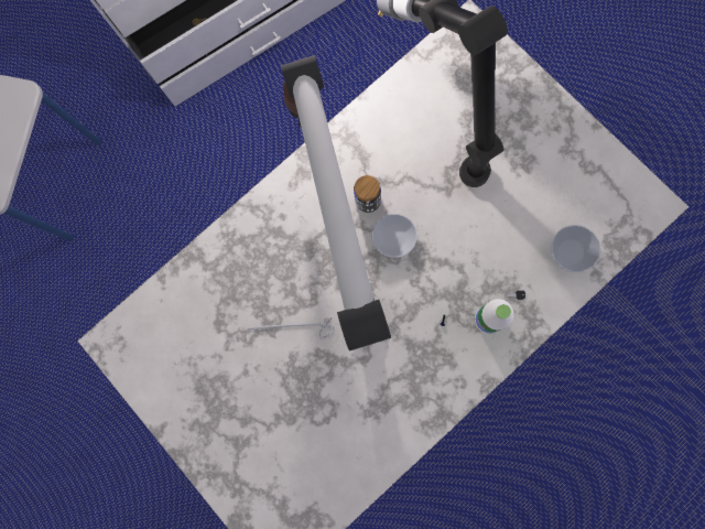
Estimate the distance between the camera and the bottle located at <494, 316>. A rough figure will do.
roughly 1.4 metres
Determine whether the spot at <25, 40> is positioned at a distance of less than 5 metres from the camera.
yep
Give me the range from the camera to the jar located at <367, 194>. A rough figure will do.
roughly 1.5 metres
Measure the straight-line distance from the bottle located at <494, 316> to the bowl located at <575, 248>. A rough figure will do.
roughly 0.3 metres
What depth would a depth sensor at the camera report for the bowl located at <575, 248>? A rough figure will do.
roughly 1.6 metres
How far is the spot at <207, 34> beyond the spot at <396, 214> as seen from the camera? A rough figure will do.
roughly 0.6 metres
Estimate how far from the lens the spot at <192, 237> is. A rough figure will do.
roughly 2.4 metres
